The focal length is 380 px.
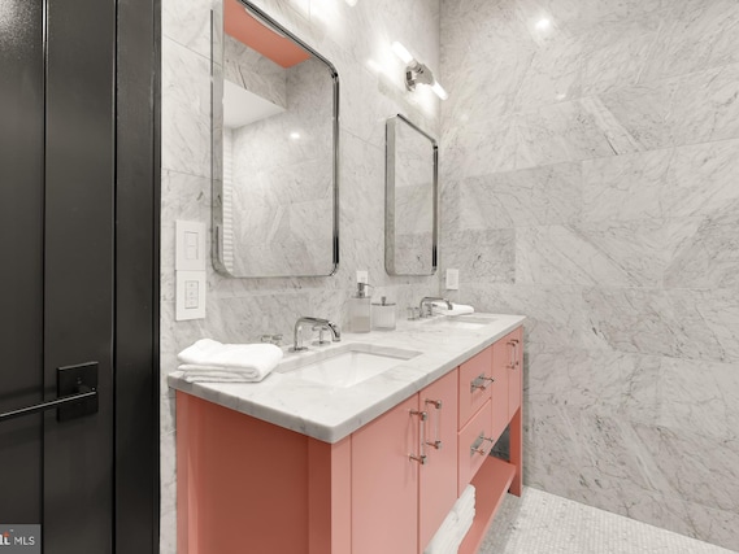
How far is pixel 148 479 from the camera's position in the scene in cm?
89

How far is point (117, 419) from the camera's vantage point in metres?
0.84

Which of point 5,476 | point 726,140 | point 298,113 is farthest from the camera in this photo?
point 726,140

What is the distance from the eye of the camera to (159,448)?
2.98 feet

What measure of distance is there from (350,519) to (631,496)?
5.81 ft

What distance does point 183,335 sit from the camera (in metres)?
0.96

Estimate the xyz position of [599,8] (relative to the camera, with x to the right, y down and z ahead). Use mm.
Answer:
(1130, -1323, 1862)

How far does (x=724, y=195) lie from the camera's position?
5.25 ft

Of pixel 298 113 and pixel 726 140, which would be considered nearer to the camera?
pixel 298 113

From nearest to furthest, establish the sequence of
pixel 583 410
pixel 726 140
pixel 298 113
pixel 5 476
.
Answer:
pixel 5 476 → pixel 298 113 → pixel 726 140 → pixel 583 410

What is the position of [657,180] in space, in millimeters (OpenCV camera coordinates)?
(1310, -437, 1723)

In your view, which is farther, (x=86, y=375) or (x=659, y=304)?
(x=659, y=304)

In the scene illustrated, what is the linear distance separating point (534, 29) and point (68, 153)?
2.24 m

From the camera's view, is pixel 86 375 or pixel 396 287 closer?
pixel 86 375

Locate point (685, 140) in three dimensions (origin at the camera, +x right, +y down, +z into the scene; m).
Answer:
(1.39, -0.60, 1.67)

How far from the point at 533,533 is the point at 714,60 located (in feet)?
7.25

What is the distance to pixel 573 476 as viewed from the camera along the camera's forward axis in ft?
6.31

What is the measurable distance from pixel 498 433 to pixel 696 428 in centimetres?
92

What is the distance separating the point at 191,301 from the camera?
3.19 ft

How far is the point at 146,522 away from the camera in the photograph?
2.89 feet

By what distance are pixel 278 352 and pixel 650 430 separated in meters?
1.80

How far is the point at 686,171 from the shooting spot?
167cm

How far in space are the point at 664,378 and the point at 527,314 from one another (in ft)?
2.10
